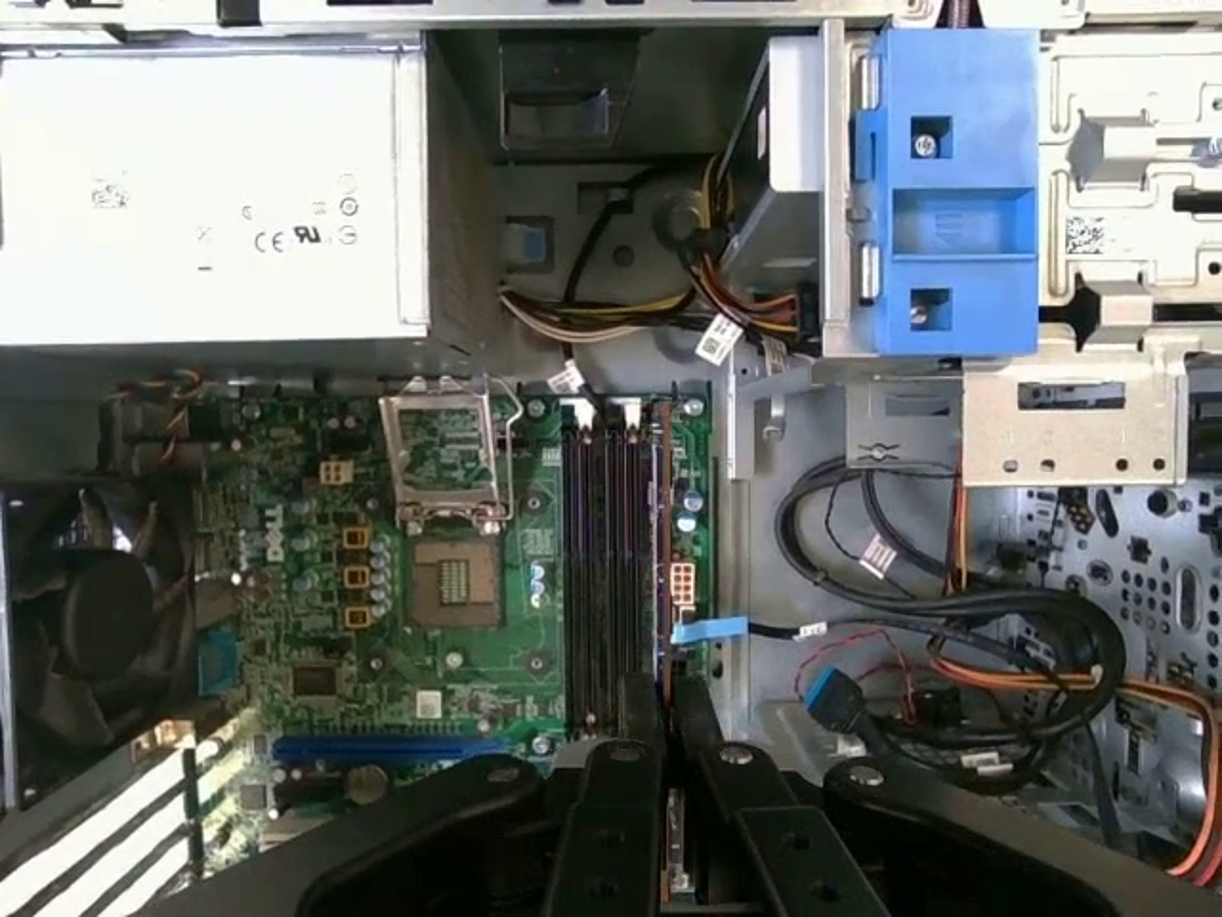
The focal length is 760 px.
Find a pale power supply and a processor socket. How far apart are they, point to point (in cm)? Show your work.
Pale power supply: pixel (210, 191), depth ~ 20.2 cm
Processor socket: pixel (453, 574), depth ~ 35.0 cm
Difference across the image ~ 12.9 cm
Depth difference = 35.0 - 20.2 = 14.8 cm
Distance = sqrt(difference across the image**2 + depth difference**2) = sqrt(12.9**2 + 14.8**2) = 19.6 cm
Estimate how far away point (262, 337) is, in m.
0.20
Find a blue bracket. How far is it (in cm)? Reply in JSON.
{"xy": [946, 191], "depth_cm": 19.1}
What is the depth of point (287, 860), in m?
0.09
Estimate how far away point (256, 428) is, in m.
0.35
